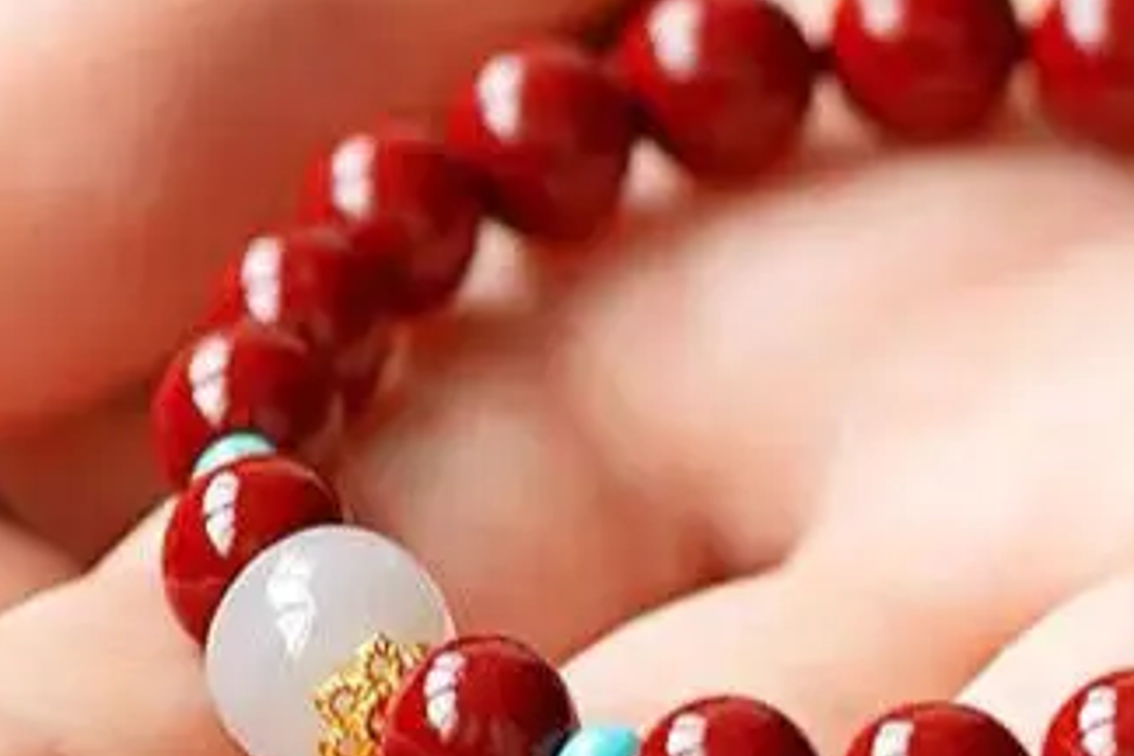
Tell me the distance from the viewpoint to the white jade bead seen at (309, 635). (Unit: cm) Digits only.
31.8
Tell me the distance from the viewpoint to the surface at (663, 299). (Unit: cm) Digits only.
36.0
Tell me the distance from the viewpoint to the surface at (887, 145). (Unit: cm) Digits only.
37.1
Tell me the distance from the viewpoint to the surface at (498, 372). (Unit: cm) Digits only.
35.6
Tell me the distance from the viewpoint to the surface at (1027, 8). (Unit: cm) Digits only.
37.6
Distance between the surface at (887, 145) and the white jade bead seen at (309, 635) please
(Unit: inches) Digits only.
2.5
